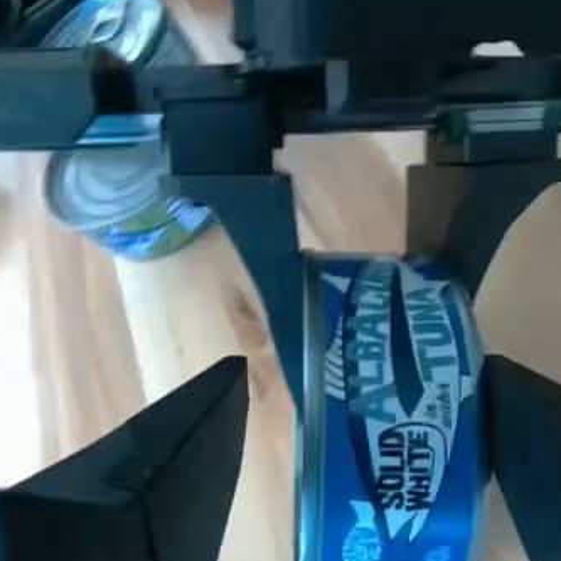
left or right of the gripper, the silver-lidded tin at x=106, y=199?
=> Left.
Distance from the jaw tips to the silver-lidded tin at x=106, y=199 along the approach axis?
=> About 5.2 inches.
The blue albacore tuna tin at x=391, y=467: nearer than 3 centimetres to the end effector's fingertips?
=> Yes
